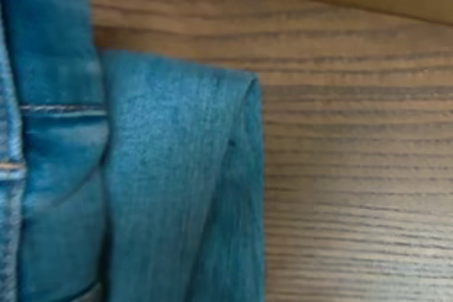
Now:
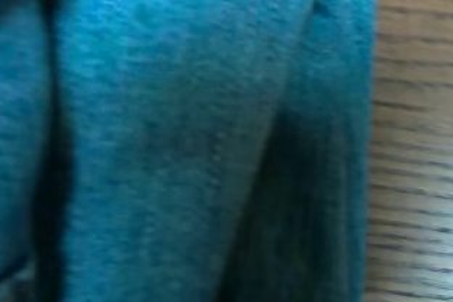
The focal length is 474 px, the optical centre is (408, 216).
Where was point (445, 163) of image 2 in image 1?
[306, 218]
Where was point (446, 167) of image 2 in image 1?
[307, 221]
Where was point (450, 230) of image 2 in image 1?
[313, 255]
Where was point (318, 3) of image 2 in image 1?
[231, 141]
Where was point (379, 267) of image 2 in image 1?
[273, 279]
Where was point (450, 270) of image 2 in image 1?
[314, 278]
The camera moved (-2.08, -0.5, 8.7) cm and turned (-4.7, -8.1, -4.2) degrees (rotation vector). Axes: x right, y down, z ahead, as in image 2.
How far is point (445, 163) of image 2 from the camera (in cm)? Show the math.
Same point in image 1: (306, 218)
Lens distortion: small
With the camera's turn undone = (306, 218) rotated by (4.7, 8.1, 4.2) degrees = (376, 174)
Parallax in x = 376 − 445 = -69 px
Pixels from centre = 376 − 408 = -32 px
Depth = (focal length × move right − pixels from centre × move ahead) / parallax = (474 × (-2.08) − (-32) × 8.7) / (-69) = (-985.92 − (-278.4)) / (-69) = -707.52 / (-69) = 10.3 cm
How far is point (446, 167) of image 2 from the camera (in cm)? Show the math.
Same point in image 1: (307, 221)
Lens distortion: small
With the camera's turn undone = (307, 221) rotated by (4.7, 8.1, 4.2) degrees = (377, 177)
Parallax in x = 377 − 446 = -69 px
Pixels from centre = 377 − 408 = -31 px
Depth = (focal length × move right − pixels from centre × move ahead) / parallax = (474 × (-2.08) − (-31) × 8.7) / (-69) = (-985.92 − (-269.7)) / (-69) = -716.22 / (-69) = 10.4 cm
